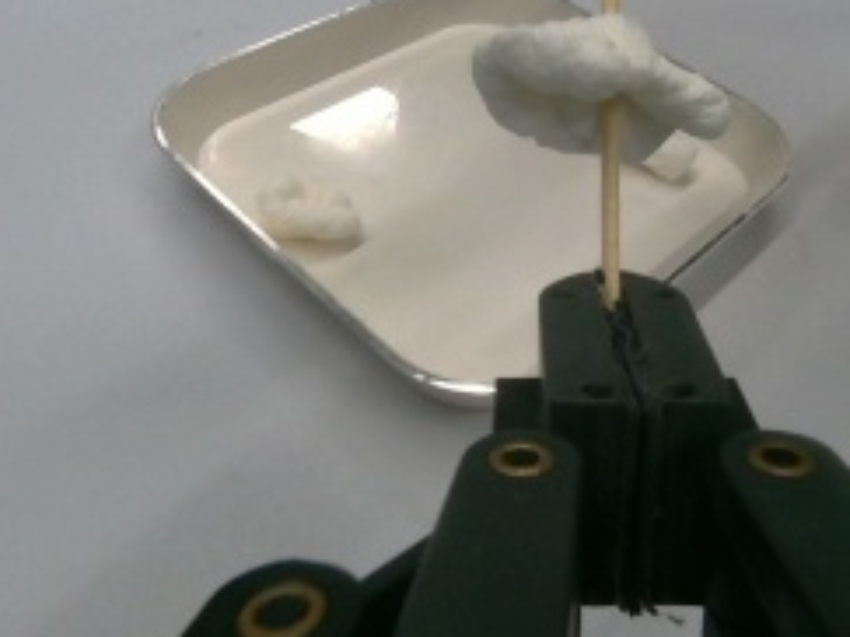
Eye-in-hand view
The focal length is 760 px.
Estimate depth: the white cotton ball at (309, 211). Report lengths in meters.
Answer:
Approximately 0.20 meters
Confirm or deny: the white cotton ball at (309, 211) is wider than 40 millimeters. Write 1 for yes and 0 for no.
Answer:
0
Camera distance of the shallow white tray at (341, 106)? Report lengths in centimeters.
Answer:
Approximately 25 centimeters
